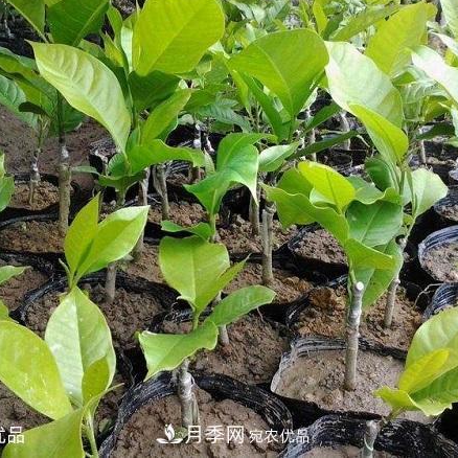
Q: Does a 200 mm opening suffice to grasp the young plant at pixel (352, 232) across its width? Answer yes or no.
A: Yes.
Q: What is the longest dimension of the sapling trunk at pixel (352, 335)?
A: About 116 mm.
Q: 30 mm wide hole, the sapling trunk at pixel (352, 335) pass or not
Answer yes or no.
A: Yes.
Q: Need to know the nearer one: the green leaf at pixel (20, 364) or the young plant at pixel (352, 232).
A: The green leaf.
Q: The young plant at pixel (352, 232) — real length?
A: About 234 mm.
